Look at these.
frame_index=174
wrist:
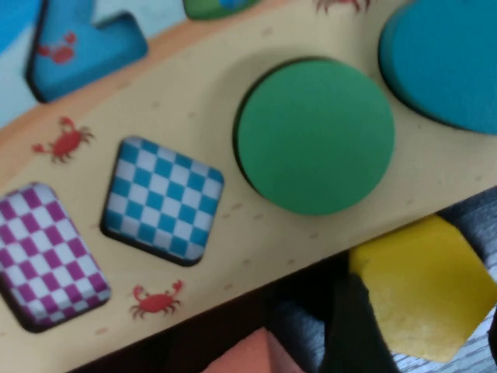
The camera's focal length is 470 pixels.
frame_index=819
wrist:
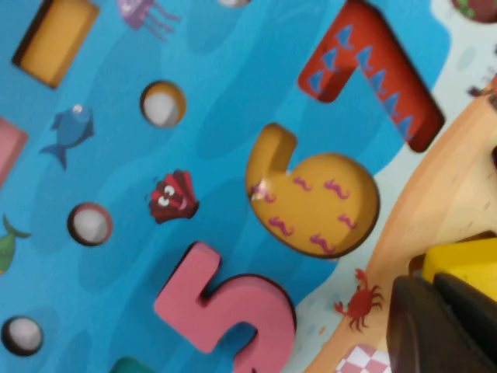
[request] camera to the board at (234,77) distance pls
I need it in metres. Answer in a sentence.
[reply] It's about 0.132 m away.
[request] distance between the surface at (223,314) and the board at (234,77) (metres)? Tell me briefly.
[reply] Looks like 0.066 m.
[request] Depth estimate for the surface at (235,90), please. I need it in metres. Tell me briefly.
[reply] Estimated at 0.133 m.
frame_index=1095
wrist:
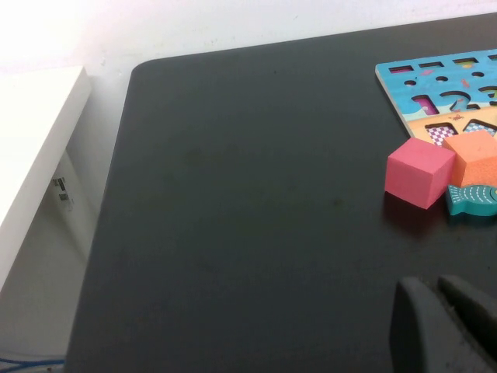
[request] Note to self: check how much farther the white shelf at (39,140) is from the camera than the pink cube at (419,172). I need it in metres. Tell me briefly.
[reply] Roughly 0.149 m farther from the camera.
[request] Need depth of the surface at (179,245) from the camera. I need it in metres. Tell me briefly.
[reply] 0.362 m, roughly.
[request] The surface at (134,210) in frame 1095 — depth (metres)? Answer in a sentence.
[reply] I'd estimate 0.400 m.
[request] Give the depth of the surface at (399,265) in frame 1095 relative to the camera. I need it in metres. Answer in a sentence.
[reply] The depth is 0.325 m.
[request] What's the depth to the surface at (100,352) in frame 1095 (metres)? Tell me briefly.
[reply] About 0.298 m from the camera.
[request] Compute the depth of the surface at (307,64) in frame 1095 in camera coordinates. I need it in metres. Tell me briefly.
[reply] 0.574 m from the camera.
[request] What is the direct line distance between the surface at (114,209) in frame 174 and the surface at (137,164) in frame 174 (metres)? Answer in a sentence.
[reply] That's roughly 0.012 m.
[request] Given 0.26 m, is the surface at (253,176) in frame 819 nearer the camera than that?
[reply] yes
